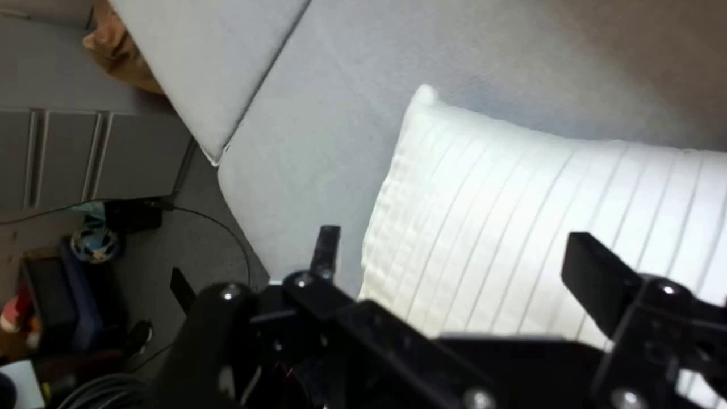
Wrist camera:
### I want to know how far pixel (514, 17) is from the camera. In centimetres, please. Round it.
around 36 centimetres

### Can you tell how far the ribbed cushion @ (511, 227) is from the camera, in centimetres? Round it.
around 23 centimetres

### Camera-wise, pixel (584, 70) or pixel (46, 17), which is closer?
pixel (584, 70)

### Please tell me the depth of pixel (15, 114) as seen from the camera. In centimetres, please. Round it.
around 105 centimetres

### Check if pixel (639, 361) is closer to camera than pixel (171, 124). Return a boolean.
true

